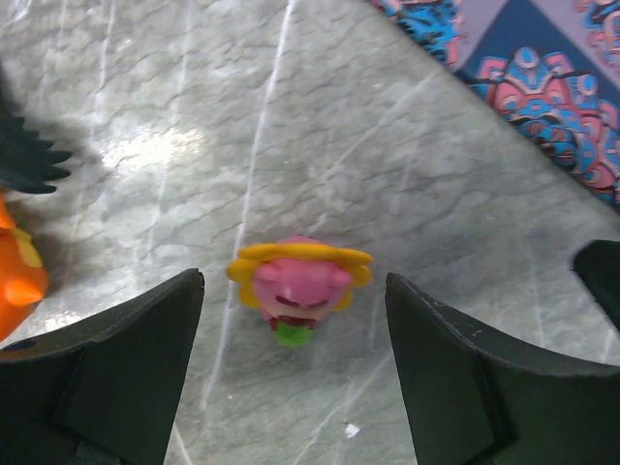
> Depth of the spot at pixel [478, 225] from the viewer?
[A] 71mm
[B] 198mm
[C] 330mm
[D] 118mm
B
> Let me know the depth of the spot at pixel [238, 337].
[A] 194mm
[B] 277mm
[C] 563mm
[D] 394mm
A
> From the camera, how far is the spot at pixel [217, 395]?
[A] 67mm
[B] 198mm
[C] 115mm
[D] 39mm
B
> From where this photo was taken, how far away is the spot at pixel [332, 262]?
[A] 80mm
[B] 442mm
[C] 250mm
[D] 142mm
D
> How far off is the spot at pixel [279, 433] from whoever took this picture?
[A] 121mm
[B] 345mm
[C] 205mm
C
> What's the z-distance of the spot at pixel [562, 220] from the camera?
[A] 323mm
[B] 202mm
B
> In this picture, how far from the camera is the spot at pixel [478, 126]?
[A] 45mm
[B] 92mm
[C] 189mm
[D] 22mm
C
